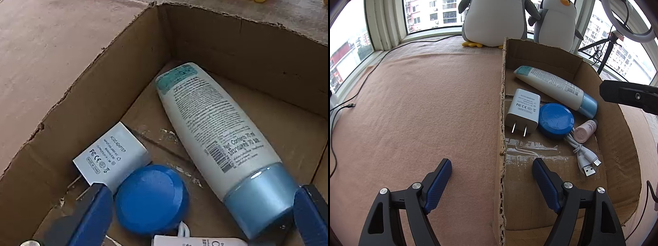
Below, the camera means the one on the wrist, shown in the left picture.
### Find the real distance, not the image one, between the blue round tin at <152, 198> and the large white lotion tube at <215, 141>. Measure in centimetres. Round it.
About 5 cm apart.

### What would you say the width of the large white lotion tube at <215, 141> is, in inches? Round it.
2 in

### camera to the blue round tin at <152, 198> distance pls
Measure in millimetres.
Maybe 180 mm.

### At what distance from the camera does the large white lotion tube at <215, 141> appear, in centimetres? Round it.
Roughly 18 cm.

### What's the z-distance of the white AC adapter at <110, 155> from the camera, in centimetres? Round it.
That's 20 cm.

